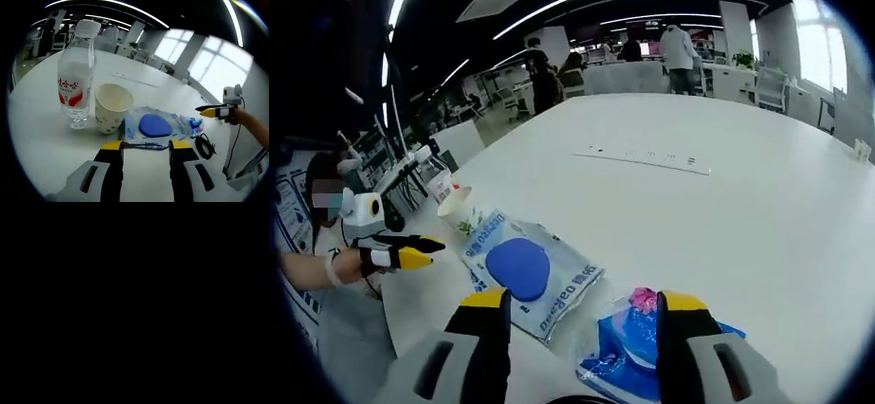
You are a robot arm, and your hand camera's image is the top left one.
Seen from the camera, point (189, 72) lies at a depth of 153.7 centimetres.
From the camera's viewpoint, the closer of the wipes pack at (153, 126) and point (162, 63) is the wipes pack at (153, 126).
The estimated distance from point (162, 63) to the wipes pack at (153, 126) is 317.9 centimetres.
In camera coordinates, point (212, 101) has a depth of 179.5 centimetres.
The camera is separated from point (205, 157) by 20.9 centimetres.
